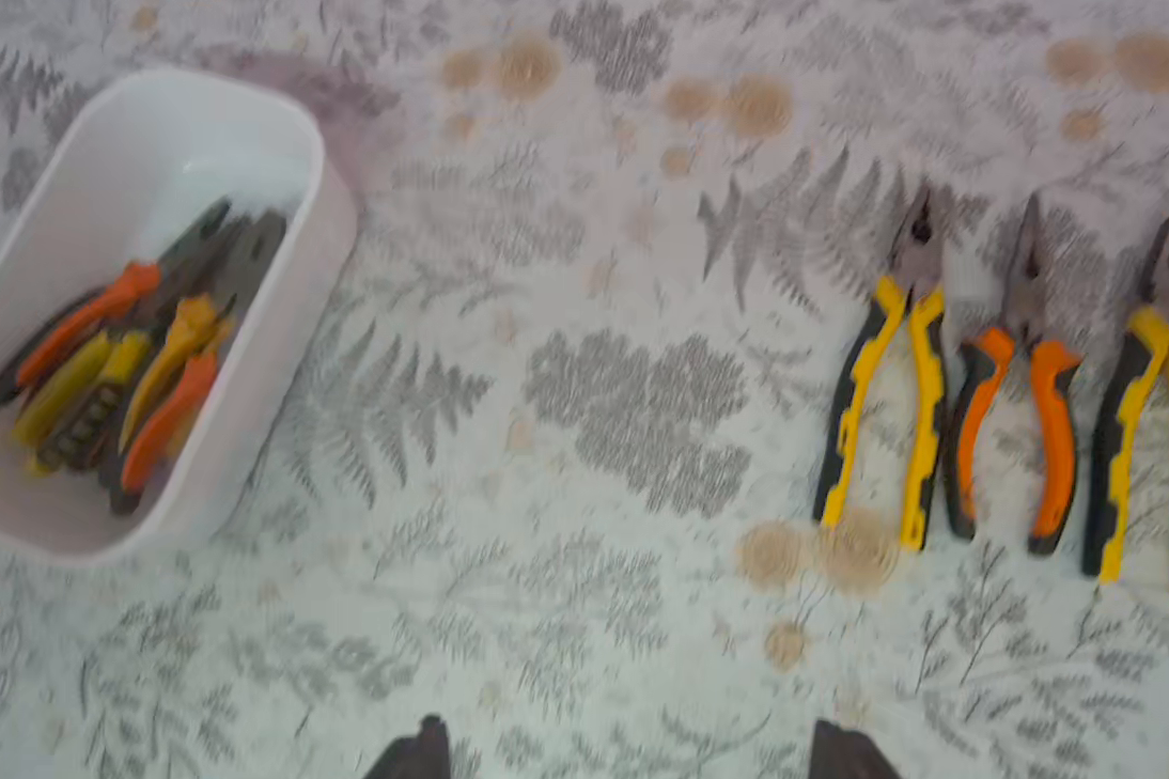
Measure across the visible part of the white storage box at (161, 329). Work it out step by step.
Real size ≈ 17.9 cm
Opposite edges: (0, 250), (286, 390)
Size in the image = √((286 − 0)² + (390 − 250)²) = 318 px
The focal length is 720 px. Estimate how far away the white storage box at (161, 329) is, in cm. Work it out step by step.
Distance from the camera = focal length × real size / size in the image = 720 × 17.9 / 318 = 40.5 cm
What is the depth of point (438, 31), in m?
0.47
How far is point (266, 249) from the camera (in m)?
0.41
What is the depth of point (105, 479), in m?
0.37
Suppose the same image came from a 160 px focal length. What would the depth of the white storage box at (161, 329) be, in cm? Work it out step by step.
Distance from the camera = focal length × real size / size in the image = 160 × 17.9 / 318 = 9.0 cm
